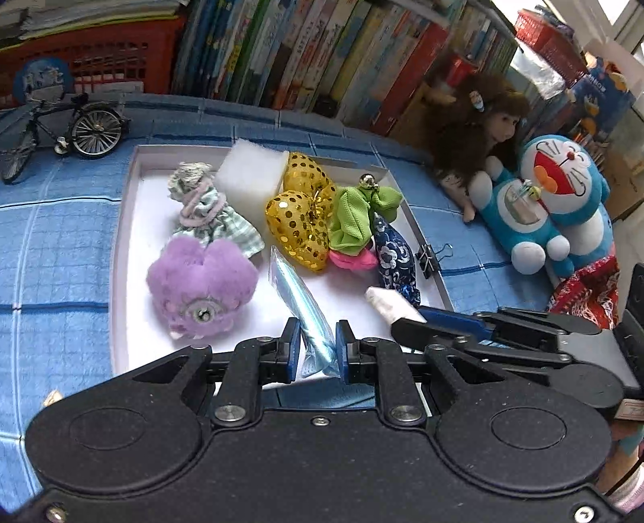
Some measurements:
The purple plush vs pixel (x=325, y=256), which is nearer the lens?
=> Between the purple plush and pixel (x=325, y=256), the one that comes first in depth is the purple plush.
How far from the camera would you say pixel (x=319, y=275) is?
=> The distance between the lens and pixel (x=319, y=275) is 0.283 m.
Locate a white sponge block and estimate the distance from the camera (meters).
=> (x=250, y=173), 0.251 m
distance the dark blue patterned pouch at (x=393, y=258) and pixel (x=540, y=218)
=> Measured in 3D, the distance from the dark blue patterned pouch at (x=393, y=258) to pixel (x=540, y=218) is 0.323 m.
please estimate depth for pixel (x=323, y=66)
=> The range from the camera to pixel (x=323, y=66) is 0.392 m.
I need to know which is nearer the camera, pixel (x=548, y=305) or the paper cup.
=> I don't see any paper cup in this image.
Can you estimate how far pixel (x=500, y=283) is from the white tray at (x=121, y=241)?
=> In the real scene, the white tray at (x=121, y=241) and pixel (x=500, y=283) are separated by 0.480 m, point to point.
